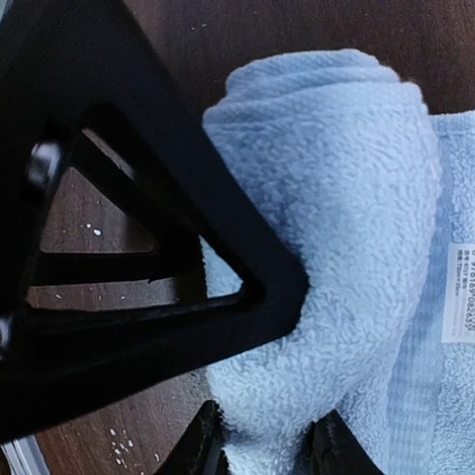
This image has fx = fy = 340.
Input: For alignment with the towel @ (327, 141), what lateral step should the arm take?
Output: 1.3 centimeters right
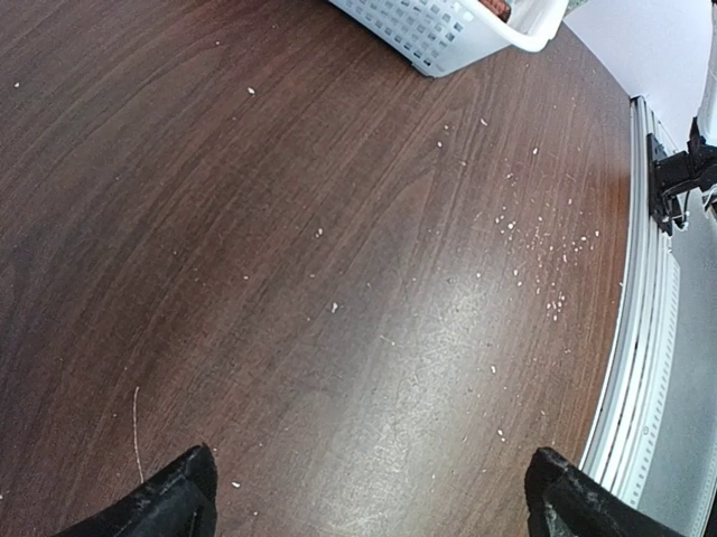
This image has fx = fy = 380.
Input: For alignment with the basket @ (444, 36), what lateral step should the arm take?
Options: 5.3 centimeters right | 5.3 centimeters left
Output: 5.3 centimeters right
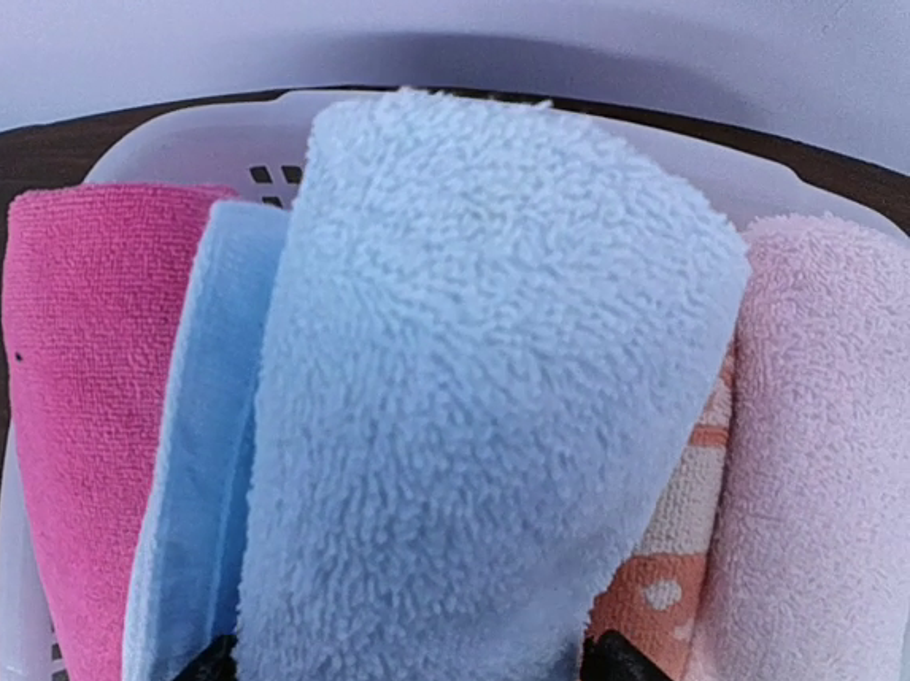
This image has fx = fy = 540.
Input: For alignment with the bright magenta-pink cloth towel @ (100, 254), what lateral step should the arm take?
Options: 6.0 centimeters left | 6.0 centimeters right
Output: 6.0 centimeters left
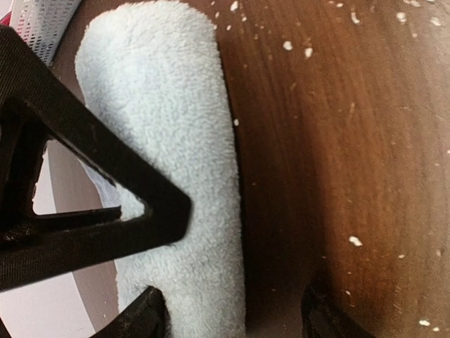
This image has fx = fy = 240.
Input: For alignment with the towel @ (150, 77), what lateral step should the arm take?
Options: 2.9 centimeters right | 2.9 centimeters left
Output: 2.9 centimeters left
